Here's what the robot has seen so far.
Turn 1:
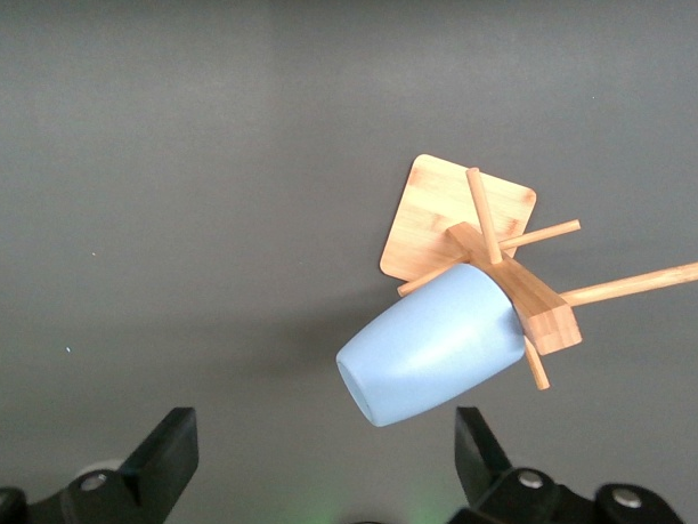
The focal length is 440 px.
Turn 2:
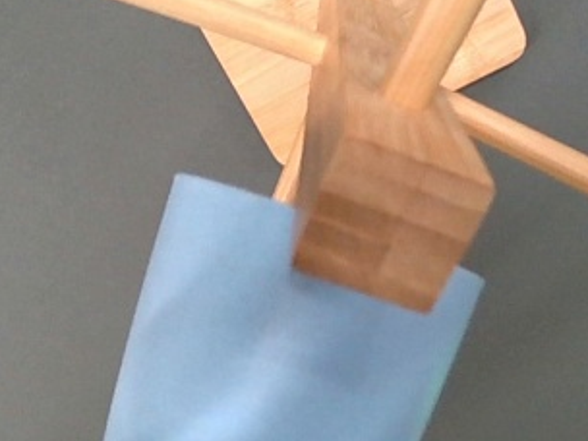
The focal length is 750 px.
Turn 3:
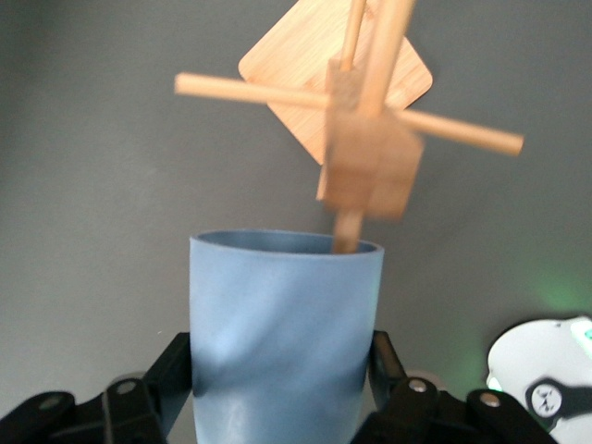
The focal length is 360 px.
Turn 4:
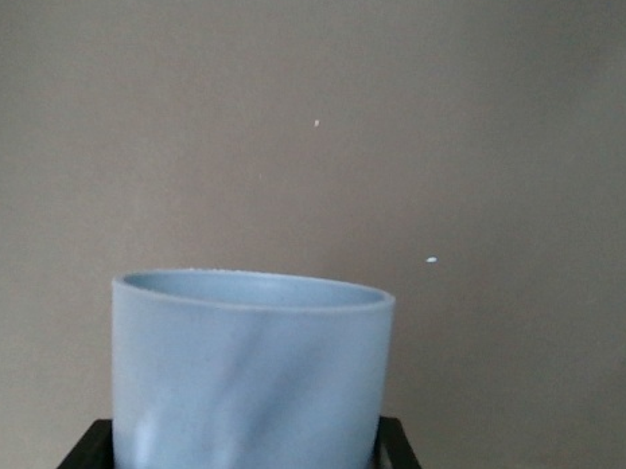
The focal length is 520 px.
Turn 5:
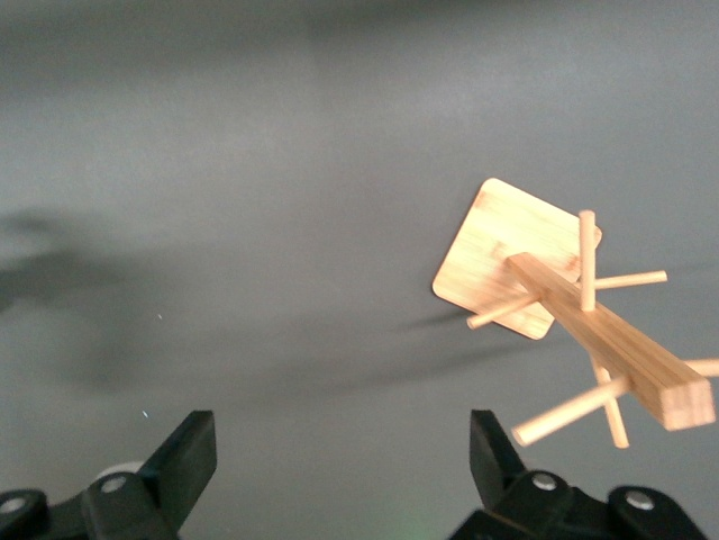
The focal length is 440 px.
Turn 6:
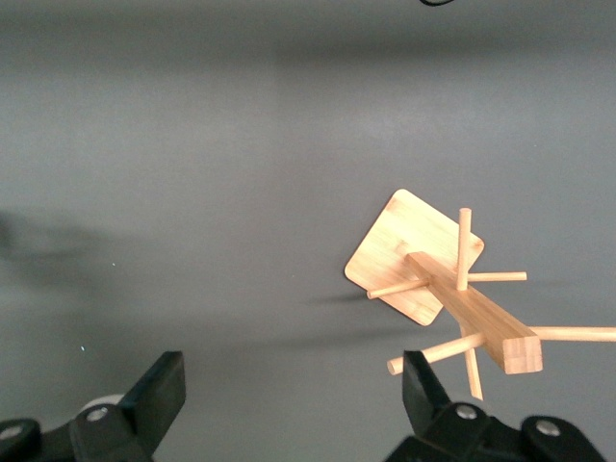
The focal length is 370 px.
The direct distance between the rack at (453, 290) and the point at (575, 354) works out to 381 millimetres.
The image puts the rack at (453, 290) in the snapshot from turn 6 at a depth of 367 millimetres.
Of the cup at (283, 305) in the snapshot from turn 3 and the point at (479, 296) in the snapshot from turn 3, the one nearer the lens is the cup at (283, 305) in the snapshot from turn 3.
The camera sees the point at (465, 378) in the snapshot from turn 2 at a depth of 524 millimetres.
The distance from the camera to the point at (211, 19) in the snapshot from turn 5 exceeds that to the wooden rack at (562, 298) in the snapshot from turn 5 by 141 millimetres.
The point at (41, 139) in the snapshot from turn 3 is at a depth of 469 millimetres.
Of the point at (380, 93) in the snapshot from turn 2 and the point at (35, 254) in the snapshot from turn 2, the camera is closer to the point at (380, 93) in the snapshot from turn 2.
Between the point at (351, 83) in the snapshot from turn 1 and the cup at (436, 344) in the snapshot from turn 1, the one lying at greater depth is the point at (351, 83) in the snapshot from turn 1.
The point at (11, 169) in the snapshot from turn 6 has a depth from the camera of 599 millimetres.
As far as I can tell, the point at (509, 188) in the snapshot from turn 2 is 470 millimetres from the camera.
